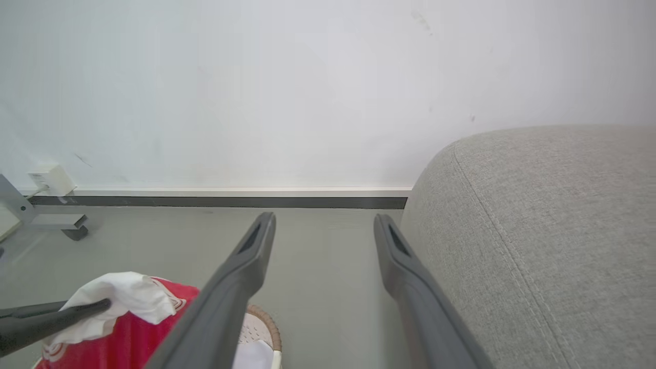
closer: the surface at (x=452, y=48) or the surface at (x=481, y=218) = surface at (x=481, y=218)
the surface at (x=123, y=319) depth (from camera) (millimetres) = 250
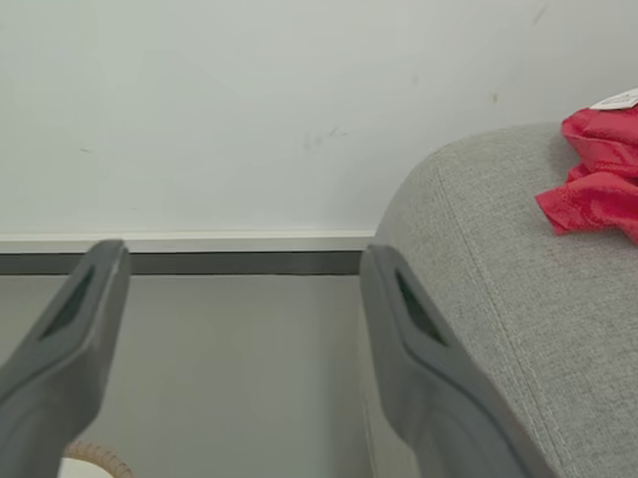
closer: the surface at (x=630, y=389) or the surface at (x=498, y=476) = surface at (x=498, y=476)
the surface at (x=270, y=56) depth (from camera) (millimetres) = 640
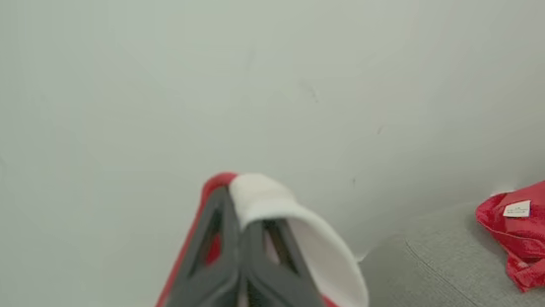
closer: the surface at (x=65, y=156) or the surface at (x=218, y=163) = surface at (x=65, y=156)
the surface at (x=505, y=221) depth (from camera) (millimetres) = 571
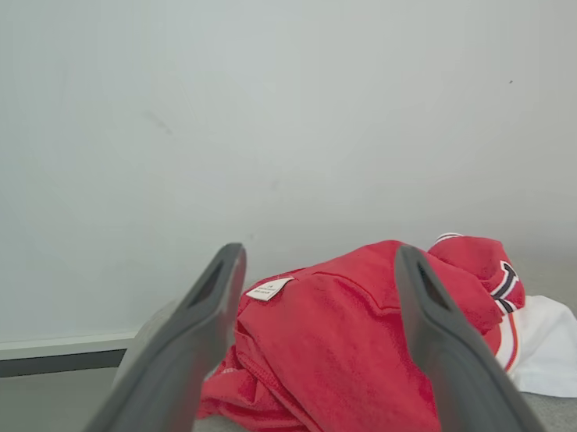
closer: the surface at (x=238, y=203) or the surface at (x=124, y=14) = surface at (x=124, y=14)
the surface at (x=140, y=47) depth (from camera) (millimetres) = 473
